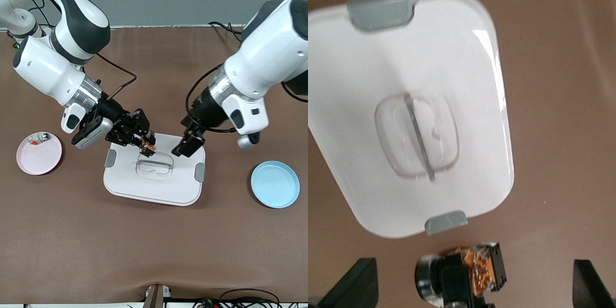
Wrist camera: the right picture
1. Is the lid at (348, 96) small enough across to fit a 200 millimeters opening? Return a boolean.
False
